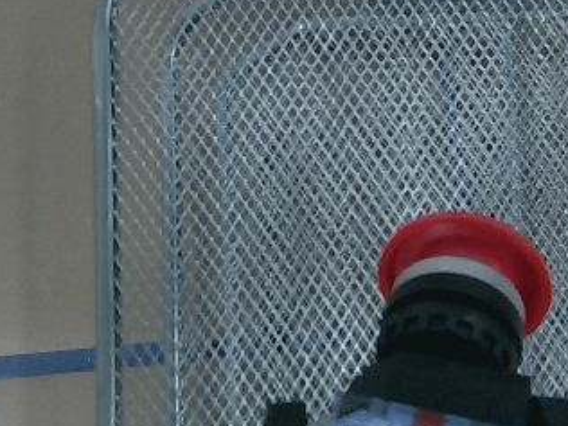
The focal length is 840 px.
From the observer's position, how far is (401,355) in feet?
0.53

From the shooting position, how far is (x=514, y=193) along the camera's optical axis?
35.5 cm

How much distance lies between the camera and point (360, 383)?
155 millimetres

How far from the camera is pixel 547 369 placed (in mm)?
359

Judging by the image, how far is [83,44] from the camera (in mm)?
389

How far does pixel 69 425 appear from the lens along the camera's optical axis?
386 millimetres

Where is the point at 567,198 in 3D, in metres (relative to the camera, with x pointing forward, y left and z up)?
(0.354, -0.122, 0.006)

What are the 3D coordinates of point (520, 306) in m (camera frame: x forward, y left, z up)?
(0.189, -0.054, -0.021)

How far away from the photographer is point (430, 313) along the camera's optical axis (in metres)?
0.17

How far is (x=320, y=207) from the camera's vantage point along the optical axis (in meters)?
0.37

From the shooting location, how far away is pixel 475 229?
197 mm
